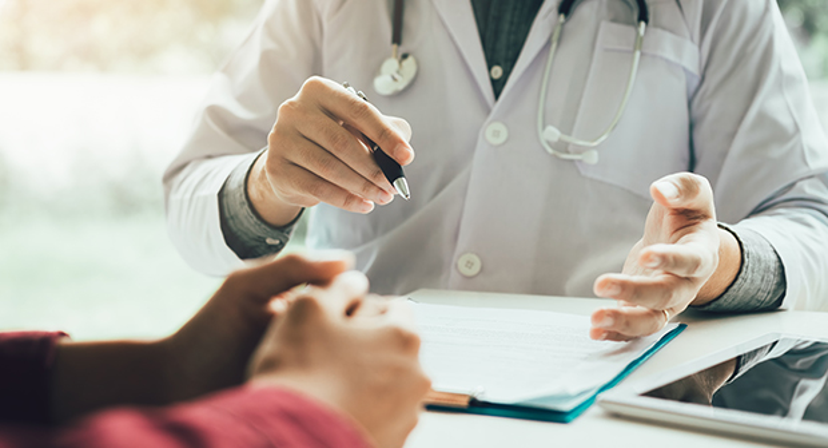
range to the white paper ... 73.4 centimeters.
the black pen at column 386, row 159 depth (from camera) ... 84.7 centimeters.
